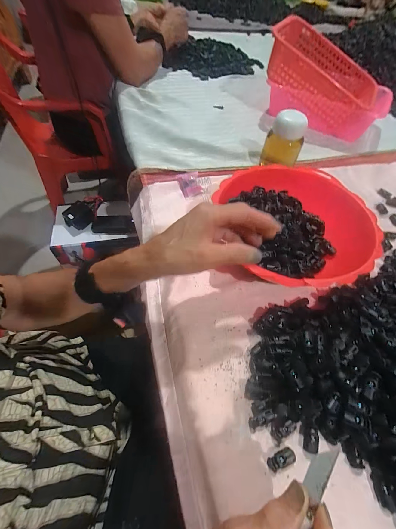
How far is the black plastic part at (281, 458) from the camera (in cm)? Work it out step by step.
Edge pixels: (267, 467), (294, 452)
Real size ≈ 3.1 cm
Size in the image = √((294 - 267)² + (467 - 452)²) = 31 px
Focal length ≈ 230 px
Depth = focal length · real size / size in the image = 230 · 3.1 / 31 = 23.0 cm
